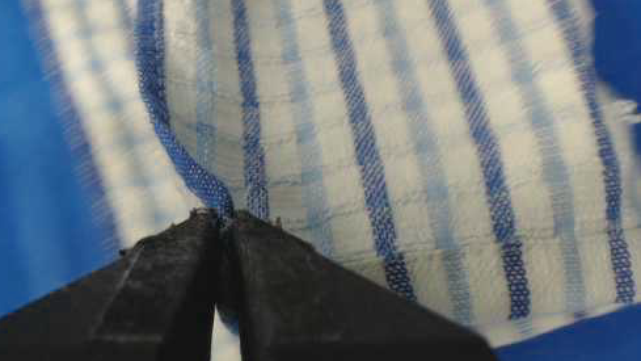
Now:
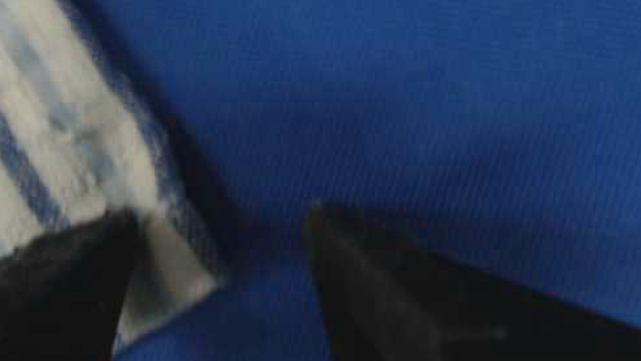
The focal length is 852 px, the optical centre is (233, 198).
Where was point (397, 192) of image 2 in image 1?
out of view
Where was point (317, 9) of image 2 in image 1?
out of view
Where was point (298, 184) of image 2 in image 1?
out of view
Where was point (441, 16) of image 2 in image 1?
out of view
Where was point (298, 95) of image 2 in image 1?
out of view
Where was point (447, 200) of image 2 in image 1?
out of view
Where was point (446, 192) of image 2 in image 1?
out of view
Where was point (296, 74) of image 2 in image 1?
out of view
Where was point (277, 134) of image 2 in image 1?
out of view
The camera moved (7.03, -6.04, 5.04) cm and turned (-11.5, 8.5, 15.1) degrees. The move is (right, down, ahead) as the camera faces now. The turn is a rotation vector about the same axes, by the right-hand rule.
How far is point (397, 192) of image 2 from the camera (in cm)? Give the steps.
In image 1: out of view, so can't triangulate
Depth ≈ 16.7 cm
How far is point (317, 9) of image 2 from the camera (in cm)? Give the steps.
In image 1: out of view, so can't triangulate
Depth ≈ 16.8 cm
